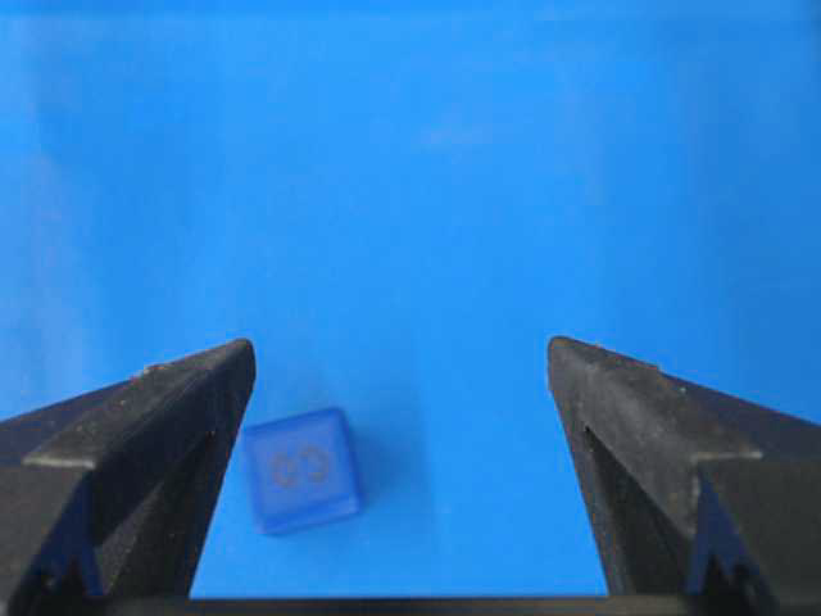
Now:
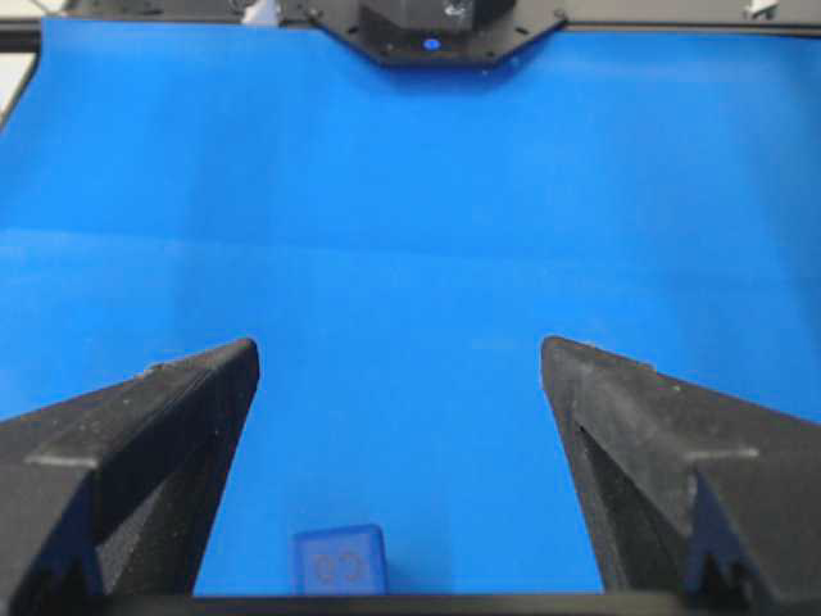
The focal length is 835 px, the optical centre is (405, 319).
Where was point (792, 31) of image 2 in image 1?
out of view
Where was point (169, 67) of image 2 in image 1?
out of view
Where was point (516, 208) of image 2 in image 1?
out of view
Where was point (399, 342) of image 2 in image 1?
[359, 153]
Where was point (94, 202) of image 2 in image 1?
out of view
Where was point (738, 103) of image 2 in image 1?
out of view
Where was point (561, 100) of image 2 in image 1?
out of view
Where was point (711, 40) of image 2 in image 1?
out of view
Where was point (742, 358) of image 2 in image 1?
[763, 148]
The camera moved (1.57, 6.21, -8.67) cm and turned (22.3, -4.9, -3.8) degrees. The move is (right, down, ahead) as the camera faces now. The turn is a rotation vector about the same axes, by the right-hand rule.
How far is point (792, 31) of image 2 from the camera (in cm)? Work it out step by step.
In image 1: out of view, so can't triangulate
Estimated depth ≈ 63.0 cm
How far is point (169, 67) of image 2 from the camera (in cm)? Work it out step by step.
In image 1: out of view, so can't triangulate
Estimated depth ≈ 62.2 cm
